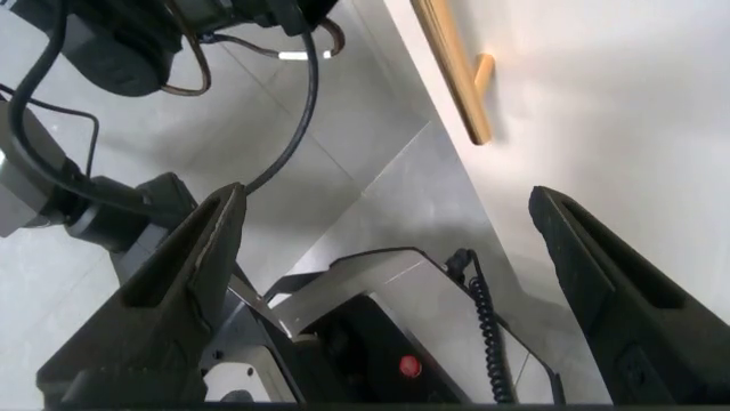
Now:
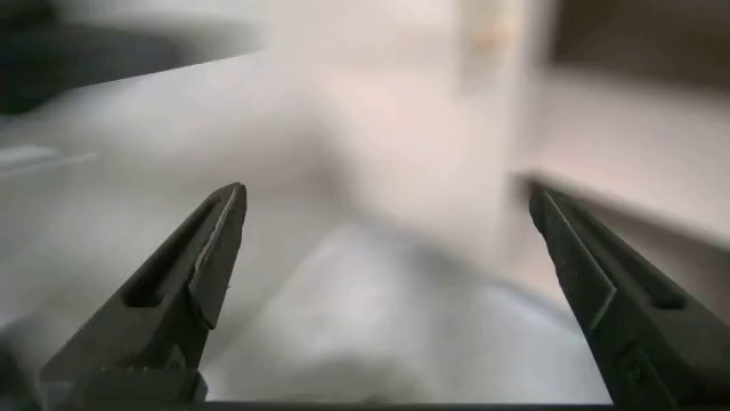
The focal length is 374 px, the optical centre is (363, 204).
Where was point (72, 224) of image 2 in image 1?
[190, 98]
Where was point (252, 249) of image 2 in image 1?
[347, 127]
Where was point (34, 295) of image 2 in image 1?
[174, 160]
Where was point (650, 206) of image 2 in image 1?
out of view
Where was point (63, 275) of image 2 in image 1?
[191, 145]
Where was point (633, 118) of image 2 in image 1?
out of view
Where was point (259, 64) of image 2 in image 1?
out of view
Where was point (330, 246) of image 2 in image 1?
[425, 126]
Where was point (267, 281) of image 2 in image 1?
[364, 161]
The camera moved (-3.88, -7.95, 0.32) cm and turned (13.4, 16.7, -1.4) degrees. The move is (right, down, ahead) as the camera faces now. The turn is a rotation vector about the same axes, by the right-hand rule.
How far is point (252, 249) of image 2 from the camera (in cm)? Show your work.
Match in image 1: (347, 127)
Lens distortion: small
Corrected for the turn = (347, 127) rotated by (-13.4, -16.7, 1.4) degrees = (235, 213)
Disparity in y = 213 - 249 = -36 px
Pixels from centre = 213 - 204 = 9 px
Depth = (focal length · move down - pixels from centre · move ahead) / disparity = (374 · (-7.95) - 9 · 0.32) / (-36) = (-2973.3 - 2.88) / (-36) = -2976.18 / (-36) = 82.7 cm
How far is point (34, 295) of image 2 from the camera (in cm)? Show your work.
Match in image 1: (174, 160)
Lens distortion: small
Corrected for the turn = (174, 160) rotated by (-13.4, -16.7, 1.4) degrees = (9, 241)
Disparity in y = 241 - 295 = -54 px
Pixels from centre = 241 - 204 = 37 px
Depth = (focal length · move down - pixels from centre · move ahead) / disparity = (374 · (-7.95) - 37 · 0.32) / (-54) = (-2973.3 - 11.84) / (-54) = -2985.14 / (-54) = 55.3 cm
